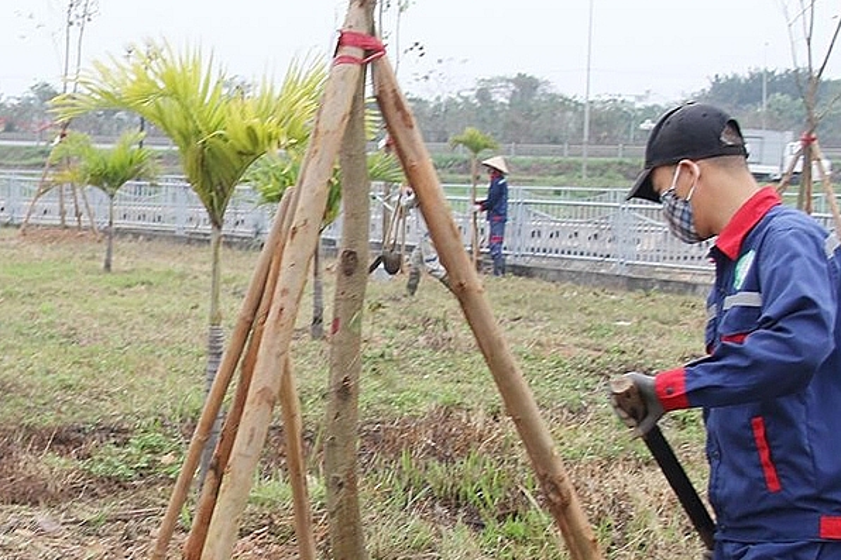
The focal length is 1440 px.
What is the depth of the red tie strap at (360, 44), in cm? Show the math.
Edge pixels: (335, 47), (385, 47)
True size ≈ 11.2 cm
Size in pixels = 385 − 335 = 50 px
Depth = focal length × true size / size in pixels = 1440 × 11.2 / 50 = 322.6 cm
